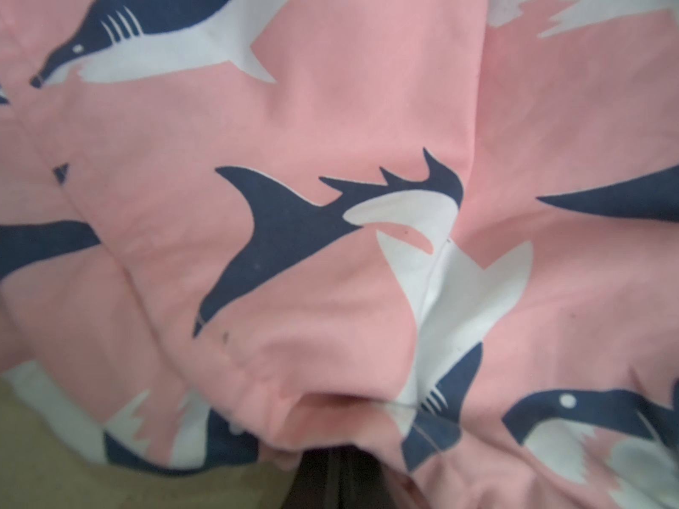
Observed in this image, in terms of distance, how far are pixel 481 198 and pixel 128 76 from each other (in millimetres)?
134

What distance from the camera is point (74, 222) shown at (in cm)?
9.2

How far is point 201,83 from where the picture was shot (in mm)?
102

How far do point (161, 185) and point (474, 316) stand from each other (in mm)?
111

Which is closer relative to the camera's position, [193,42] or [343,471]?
[343,471]

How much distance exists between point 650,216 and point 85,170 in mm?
187

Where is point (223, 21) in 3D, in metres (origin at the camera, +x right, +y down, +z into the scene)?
(-0.042, -0.080, 0.104)

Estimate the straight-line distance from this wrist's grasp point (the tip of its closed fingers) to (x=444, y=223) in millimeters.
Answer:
68

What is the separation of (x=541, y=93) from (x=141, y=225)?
14.8 cm

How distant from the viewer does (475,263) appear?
3.93 inches

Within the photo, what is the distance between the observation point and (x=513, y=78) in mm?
107

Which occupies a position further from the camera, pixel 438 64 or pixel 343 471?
pixel 438 64

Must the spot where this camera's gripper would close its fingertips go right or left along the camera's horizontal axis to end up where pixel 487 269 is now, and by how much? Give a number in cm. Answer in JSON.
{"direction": "right", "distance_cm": 4.9}

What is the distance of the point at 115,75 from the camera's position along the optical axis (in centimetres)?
10.1

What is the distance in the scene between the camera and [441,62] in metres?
0.103

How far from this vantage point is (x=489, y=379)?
0.093m

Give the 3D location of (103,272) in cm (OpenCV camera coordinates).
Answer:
(-7.4, 0.5, 9.1)

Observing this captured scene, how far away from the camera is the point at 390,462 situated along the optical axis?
0.078 m

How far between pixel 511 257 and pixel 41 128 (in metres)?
0.163

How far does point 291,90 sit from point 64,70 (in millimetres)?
79

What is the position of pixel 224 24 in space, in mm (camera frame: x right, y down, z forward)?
(-42, -79, 104)

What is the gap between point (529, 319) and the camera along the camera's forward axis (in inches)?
3.63

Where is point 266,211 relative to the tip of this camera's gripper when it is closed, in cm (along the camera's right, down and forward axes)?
(-2.7, -6.2, 0.2)

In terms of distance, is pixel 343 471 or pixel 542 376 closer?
pixel 343 471
